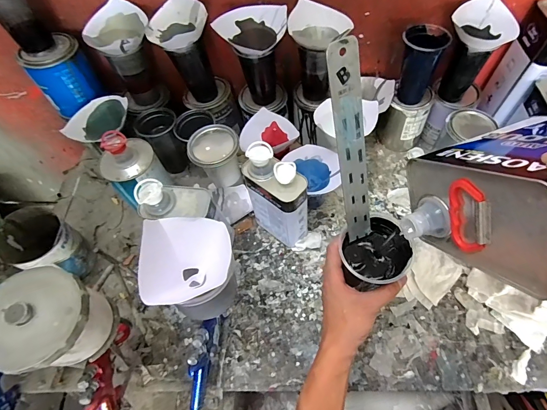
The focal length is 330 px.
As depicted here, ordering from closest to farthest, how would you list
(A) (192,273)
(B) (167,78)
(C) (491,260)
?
(C) (491,260) < (A) (192,273) < (B) (167,78)

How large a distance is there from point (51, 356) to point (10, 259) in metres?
0.369

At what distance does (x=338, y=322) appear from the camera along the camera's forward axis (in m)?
0.369

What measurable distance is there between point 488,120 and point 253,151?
493 mm

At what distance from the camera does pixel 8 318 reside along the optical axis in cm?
34.1

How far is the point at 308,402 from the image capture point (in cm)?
33.5

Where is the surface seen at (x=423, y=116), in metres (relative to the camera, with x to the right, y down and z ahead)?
(0.334, -0.197, 0.697)

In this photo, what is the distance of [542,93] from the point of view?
0.586m

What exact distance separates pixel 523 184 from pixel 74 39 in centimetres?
78.3

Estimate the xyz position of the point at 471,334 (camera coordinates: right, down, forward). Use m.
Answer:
(0.358, 0.233, 0.566)

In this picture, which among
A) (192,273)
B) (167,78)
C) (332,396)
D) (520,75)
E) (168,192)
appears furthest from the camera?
(167,78)

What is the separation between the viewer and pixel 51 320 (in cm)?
35.7

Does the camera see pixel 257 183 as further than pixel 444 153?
Yes

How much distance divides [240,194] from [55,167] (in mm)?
744

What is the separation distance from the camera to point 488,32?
0.591 m

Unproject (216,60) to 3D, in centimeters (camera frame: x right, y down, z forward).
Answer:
(-12.3, -31.9, 72.9)

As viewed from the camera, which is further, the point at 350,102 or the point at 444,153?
the point at 444,153

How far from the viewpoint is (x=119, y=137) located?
602 millimetres

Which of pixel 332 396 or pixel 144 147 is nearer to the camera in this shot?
pixel 332 396

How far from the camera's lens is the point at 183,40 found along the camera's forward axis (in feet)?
1.926

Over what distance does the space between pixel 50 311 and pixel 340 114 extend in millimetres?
355

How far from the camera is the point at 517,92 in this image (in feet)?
2.130

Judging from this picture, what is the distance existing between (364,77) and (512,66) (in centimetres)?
30.2
